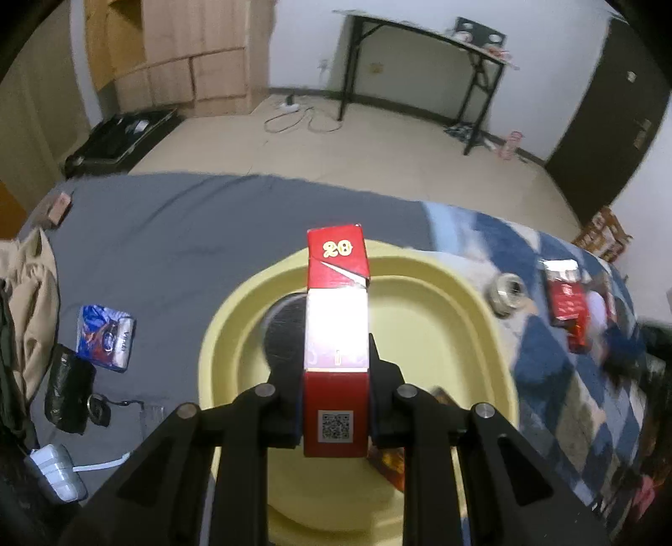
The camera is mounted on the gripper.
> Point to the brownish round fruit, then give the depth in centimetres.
Brownish round fruit not found.
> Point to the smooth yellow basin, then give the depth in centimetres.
(441, 336), 21.3 centimetres
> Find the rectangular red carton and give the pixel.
(337, 332)
